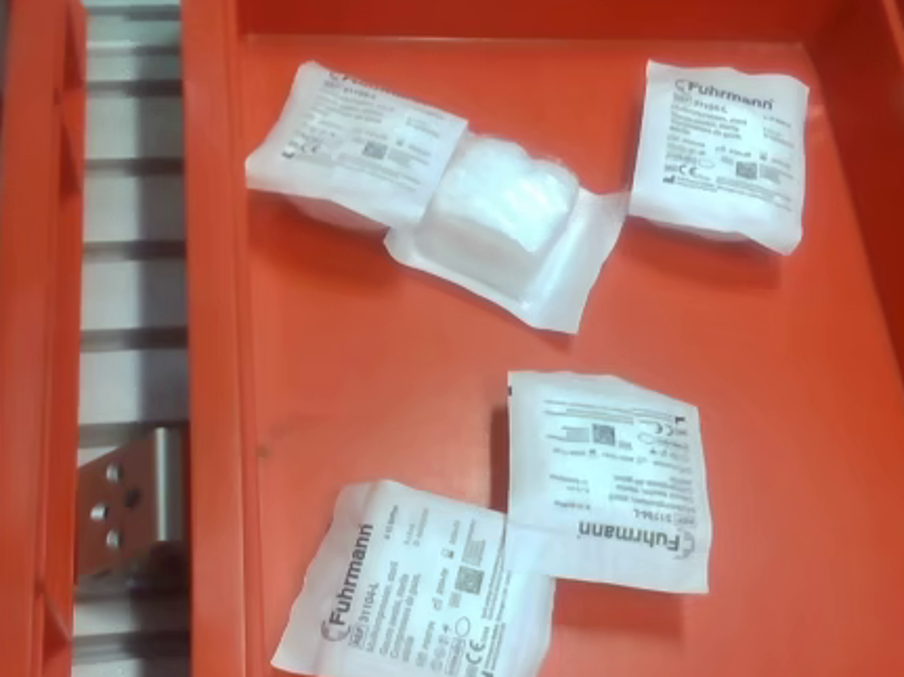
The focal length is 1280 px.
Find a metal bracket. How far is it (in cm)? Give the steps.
Pixel: (131, 489)
Edges: (131, 443), (131, 590)
Size in the image = 590 - 443 = 147 px
Physical size ≈ 5.1 cm
Distance = focal length * physical size / size in the image = 1280 * 5.1 / 147 = 44.4 cm
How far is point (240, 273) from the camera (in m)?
0.42
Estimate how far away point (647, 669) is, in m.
0.45
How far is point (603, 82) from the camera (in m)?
0.56
